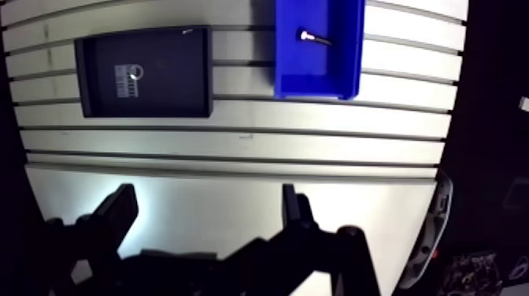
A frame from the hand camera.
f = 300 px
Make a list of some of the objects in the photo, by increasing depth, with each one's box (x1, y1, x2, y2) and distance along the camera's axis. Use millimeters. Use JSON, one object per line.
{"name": "black bolt", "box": [299, 30, 332, 46], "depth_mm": 367}
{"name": "blue plastic bin", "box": [275, 0, 365, 99], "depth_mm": 402}
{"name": "small metal ring", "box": [128, 65, 144, 80], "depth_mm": 404}
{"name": "black plastic tray", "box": [75, 26, 213, 117], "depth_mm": 405}

